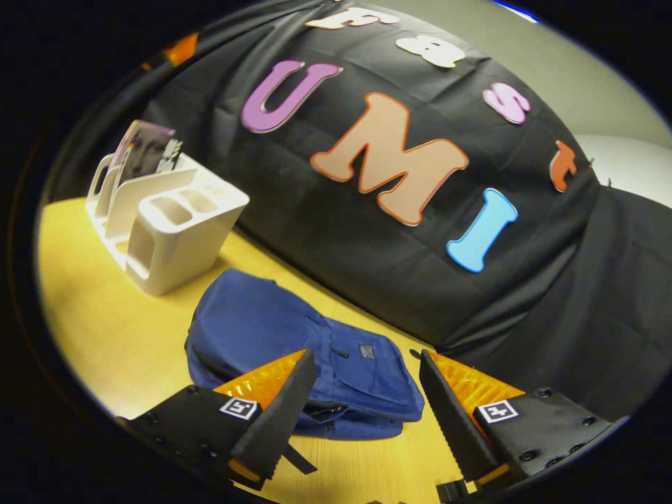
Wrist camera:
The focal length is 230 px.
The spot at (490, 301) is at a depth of 620mm.
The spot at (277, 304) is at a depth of 339mm.
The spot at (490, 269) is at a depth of 594mm.
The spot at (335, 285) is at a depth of 654mm.
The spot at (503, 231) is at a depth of 560mm.
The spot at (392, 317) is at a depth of 667mm.
